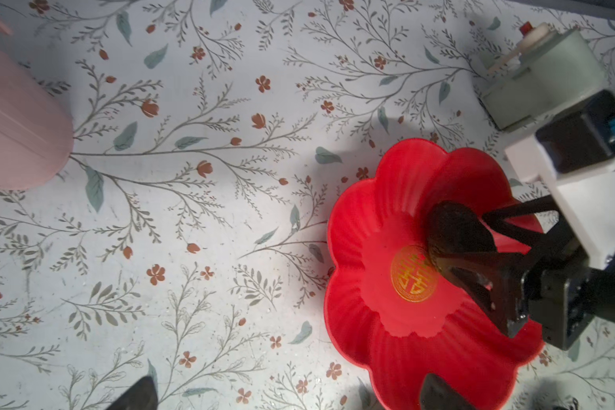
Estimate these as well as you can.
**Question:** After going 9 centimeters forward, am I still short of the red bowl near (407, 325)? True or false?
**Answer:** true

**Question:** Should the jaws be shifted right to match up with the red bowl near (407, 325)? True or false?
**Answer:** true

